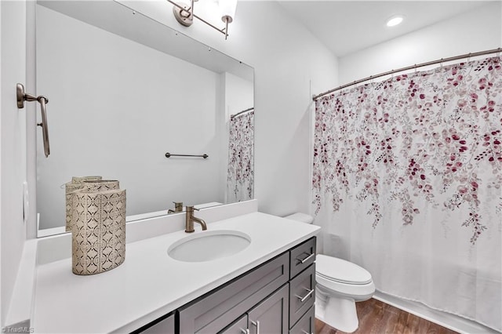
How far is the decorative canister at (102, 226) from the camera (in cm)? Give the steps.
Edges: (98, 191), (98, 274)
True size ≈ 26.3 cm
Size in the image = 274 - 191 = 83 px
Focal length ≈ 220 px
Depth = focal length · true size / size in the image = 220 · 26.3 / 83 = 69.7 cm
